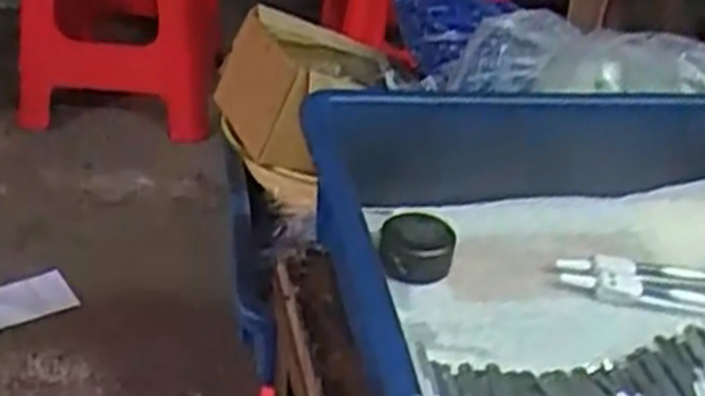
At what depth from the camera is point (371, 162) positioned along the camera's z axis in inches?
20.51

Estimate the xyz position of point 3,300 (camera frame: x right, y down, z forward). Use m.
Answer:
(-0.576, 0.170, 1.622)

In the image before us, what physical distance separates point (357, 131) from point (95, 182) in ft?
5.165

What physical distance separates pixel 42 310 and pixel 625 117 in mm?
1308

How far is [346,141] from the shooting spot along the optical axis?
1.651ft

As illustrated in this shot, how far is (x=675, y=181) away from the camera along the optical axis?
561 mm

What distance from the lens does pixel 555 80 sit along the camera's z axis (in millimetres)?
544

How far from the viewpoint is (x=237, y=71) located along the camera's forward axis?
0.718m

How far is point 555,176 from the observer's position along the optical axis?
0.552 meters

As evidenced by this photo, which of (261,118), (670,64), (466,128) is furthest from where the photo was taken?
(261,118)

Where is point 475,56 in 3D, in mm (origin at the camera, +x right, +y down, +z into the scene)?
(66, -76, 529)

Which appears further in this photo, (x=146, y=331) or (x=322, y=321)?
(x=146, y=331)

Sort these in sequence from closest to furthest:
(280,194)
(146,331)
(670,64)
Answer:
1. (670,64)
2. (280,194)
3. (146,331)

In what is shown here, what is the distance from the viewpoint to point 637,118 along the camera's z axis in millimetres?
542

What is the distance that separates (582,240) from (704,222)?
0.245 feet

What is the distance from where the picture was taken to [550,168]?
551mm

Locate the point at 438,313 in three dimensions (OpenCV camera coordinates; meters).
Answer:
(0.041, 0.055, 0.467)

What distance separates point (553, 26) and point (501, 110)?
0.169 ft

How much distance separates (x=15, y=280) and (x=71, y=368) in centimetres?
23.1

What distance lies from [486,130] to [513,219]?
0.051 meters

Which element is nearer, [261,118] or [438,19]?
[438,19]

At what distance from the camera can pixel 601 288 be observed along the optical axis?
0.487 m

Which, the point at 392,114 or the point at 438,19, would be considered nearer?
the point at 392,114
